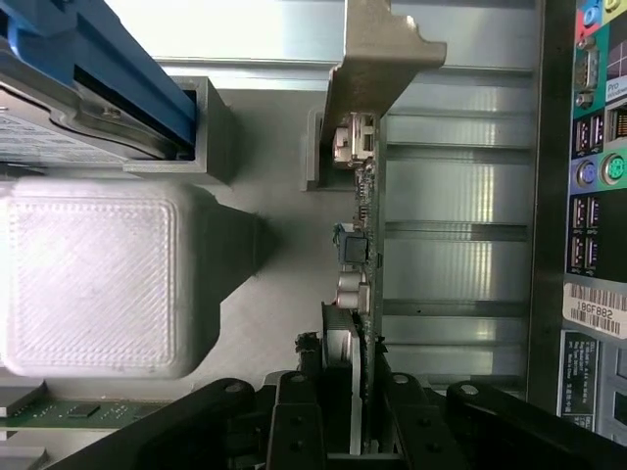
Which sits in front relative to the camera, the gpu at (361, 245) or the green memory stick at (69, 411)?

the gpu

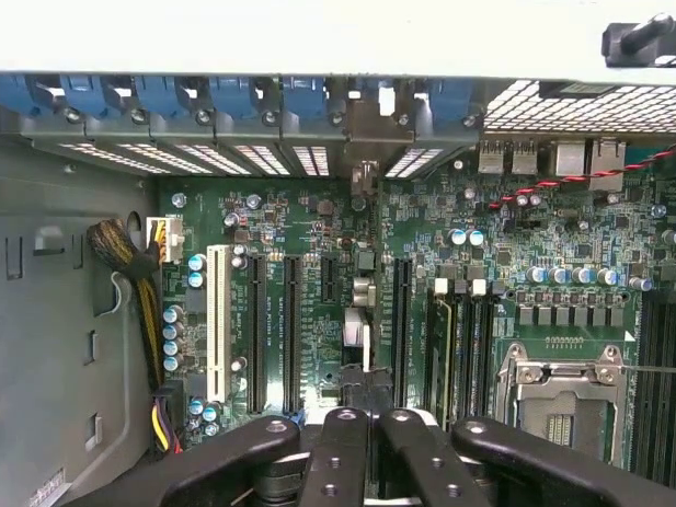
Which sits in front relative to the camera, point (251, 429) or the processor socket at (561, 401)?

point (251, 429)

